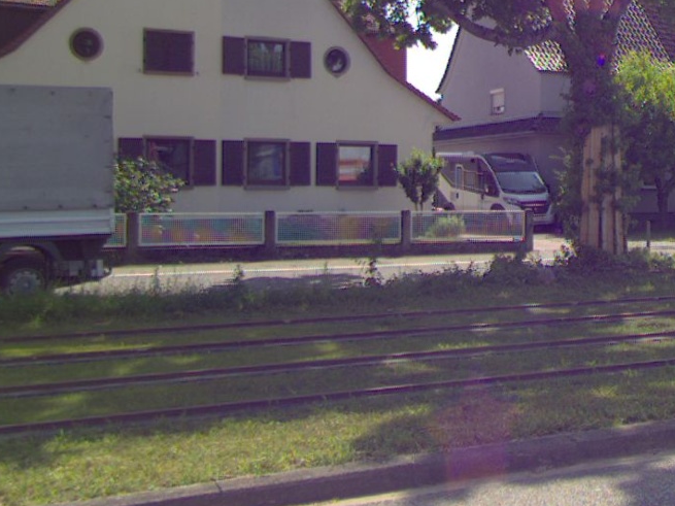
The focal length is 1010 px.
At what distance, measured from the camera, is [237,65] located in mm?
28962

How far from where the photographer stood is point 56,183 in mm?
14364

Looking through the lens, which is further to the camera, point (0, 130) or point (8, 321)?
point (0, 130)

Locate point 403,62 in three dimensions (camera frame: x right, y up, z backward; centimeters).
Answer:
(209, 582, -3240)

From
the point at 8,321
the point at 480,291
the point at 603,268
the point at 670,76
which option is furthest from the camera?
the point at 670,76

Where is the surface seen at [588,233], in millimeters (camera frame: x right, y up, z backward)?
(4360, 289, -17339)

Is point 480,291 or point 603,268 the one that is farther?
point 603,268

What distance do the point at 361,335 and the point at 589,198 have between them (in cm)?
795

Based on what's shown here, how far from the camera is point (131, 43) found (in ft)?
92.5

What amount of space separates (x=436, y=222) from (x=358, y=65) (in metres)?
5.07

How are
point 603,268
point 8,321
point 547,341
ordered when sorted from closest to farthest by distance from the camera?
point 547,341, point 8,321, point 603,268

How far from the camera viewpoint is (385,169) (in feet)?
99.8

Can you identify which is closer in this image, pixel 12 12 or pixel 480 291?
pixel 480 291

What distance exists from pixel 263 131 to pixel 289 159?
103cm

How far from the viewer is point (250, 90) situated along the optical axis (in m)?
29.2

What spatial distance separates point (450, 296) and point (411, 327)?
2684mm

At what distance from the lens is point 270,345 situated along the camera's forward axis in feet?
33.2

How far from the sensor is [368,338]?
34.3 feet

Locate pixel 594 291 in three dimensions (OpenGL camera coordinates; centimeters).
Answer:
(352, -53, -1371)

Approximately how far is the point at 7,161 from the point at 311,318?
4880 millimetres

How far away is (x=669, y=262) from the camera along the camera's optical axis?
54.3ft

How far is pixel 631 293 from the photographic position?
13.7 meters

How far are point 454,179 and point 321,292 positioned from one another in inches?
934
